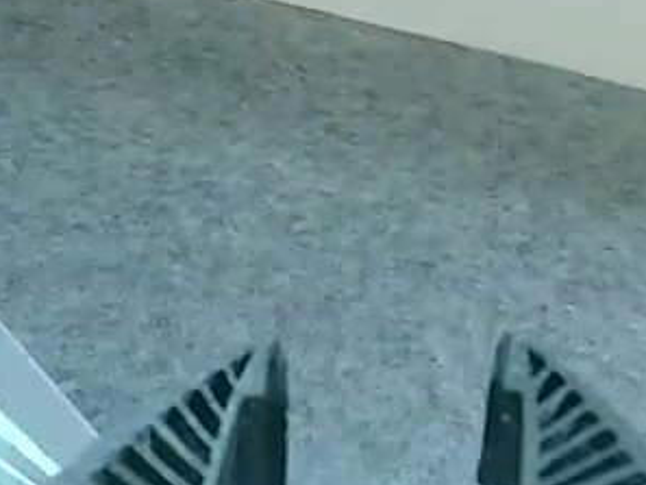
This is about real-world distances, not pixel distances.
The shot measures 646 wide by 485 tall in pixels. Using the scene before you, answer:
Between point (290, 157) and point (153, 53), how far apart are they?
0.267 feet

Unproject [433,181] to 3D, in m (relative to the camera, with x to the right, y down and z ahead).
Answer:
(0.046, -0.025, 0.407)

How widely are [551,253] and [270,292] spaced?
0.405ft

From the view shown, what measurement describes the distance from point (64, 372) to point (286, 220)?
0.11m

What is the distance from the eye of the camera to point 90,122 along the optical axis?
1.234 feet

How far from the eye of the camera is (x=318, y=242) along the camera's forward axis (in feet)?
1.19

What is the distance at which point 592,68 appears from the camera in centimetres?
50.7

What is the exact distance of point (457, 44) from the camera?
0.50m

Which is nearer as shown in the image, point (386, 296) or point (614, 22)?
point (386, 296)

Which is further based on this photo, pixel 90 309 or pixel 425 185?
pixel 425 185

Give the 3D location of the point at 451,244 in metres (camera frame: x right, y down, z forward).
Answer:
(0.050, 0.001, 0.380)

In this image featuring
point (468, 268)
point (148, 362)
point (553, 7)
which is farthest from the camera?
point (553, 7)

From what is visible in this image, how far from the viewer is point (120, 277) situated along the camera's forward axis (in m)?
0.32

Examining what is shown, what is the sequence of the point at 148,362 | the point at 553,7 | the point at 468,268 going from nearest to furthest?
the point at 148,362, the point at 468,268, the point at 553,7

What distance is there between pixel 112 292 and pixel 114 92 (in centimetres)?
10.9

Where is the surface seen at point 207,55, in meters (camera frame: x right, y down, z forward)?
(-0.051, -0.083, 0.433)

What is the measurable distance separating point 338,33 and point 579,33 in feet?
0.41

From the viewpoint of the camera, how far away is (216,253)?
34.3 cm

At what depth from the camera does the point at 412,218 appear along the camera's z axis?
0.39 meters

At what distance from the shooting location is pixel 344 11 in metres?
0.49

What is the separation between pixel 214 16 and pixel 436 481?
255mm

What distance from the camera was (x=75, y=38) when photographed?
41.5cm
